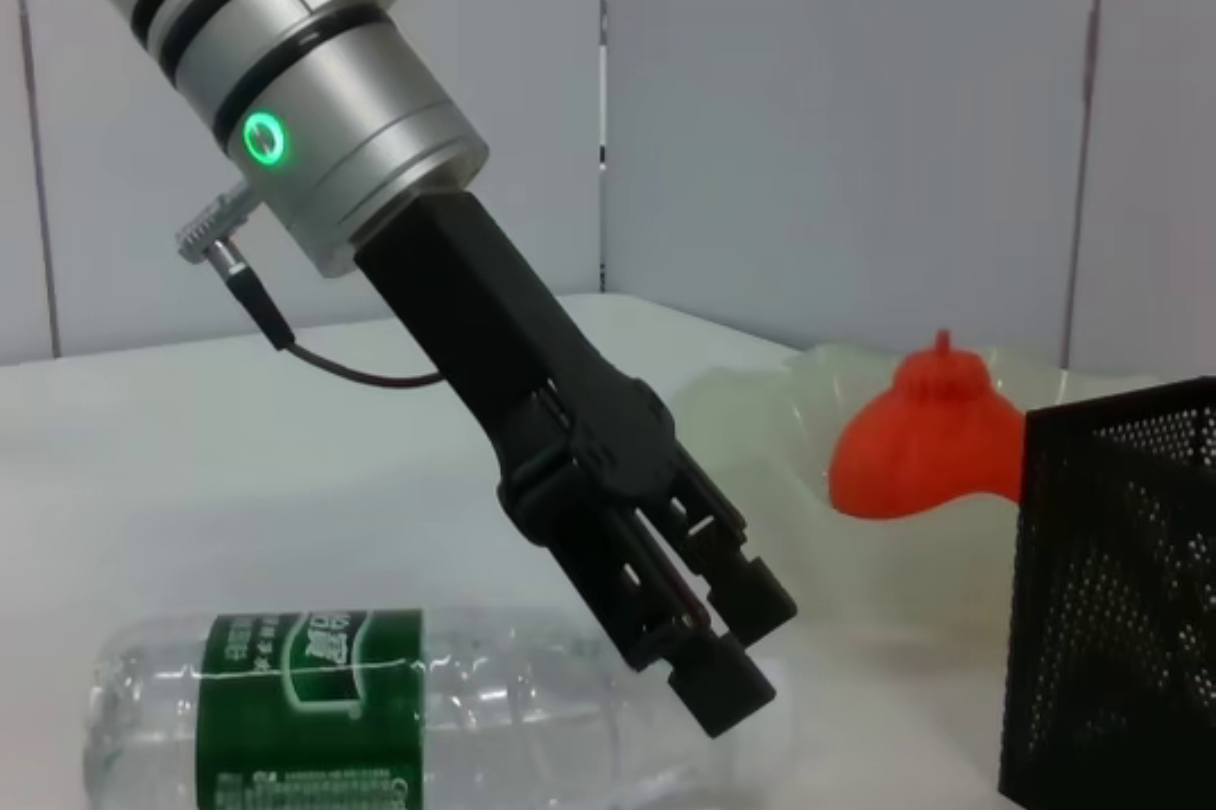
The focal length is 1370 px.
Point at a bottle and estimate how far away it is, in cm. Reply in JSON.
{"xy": [404, 763], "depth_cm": 33.0}
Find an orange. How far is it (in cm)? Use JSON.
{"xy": [934, 433], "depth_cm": 52.2}
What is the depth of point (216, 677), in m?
0.338
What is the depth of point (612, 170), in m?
1.029
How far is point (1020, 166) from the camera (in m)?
0.708
